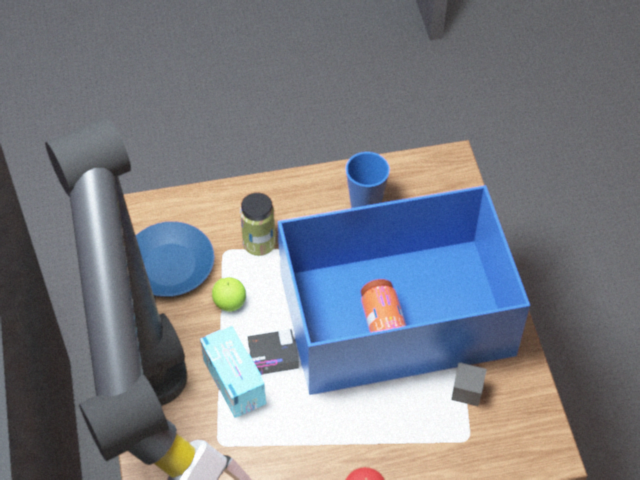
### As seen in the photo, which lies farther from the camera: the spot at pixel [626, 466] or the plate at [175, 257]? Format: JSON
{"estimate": "spot at pixel [626, 466]"}

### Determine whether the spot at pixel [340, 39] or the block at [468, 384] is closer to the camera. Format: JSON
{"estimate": "block at [468, 384]"}

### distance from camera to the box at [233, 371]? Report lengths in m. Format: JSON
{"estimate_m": 2.14}

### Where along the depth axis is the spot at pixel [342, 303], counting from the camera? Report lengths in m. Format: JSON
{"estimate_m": 2.30}

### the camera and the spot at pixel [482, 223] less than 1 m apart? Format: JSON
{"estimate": false}

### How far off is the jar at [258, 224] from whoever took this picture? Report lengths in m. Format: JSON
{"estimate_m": 2.28}

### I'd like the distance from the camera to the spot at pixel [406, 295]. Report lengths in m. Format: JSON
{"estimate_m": 2.31}

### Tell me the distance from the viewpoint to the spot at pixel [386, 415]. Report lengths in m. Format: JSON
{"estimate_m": 2.17}

